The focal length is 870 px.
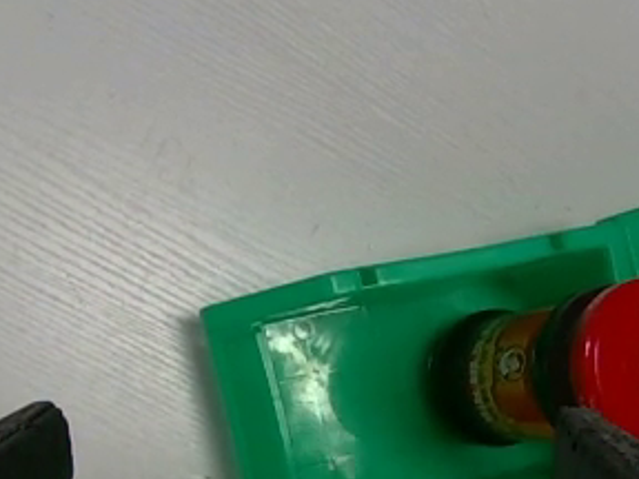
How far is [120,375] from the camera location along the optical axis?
37.7 centimetres

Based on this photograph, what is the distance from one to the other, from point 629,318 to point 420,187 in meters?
0.158

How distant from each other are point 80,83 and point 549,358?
23.4 cm

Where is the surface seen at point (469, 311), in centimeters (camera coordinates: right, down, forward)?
(7.5, 3.6, 43.2)

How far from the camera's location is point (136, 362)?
0.380 m

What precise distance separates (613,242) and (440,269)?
0.085 metres

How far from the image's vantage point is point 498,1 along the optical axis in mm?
475

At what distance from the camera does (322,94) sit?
0.432 metres

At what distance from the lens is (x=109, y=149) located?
0.394 m

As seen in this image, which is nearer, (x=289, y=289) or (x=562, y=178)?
(x=289, y=289)

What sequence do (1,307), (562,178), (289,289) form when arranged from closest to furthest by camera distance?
1. (289,289)
2. (1,307)
3. (562,178)

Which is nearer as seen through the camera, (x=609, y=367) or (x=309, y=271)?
(x=609, y=367)

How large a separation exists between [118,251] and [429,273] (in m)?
0.138

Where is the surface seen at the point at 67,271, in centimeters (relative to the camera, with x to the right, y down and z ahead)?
(-10.8, 1.4, 37.8)

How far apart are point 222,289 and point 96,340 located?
0.061 m

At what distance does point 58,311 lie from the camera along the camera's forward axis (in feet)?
1.228

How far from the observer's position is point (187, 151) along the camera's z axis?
0.405m

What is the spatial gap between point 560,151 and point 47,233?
0.266m

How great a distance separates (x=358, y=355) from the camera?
0.410m

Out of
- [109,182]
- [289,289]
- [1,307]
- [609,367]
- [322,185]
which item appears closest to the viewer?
[609,367]

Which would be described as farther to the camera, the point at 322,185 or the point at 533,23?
the point at 533,23

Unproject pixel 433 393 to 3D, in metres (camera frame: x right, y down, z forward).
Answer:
(0.056, 0.075, 0.419)

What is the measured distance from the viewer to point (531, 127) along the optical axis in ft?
1.535
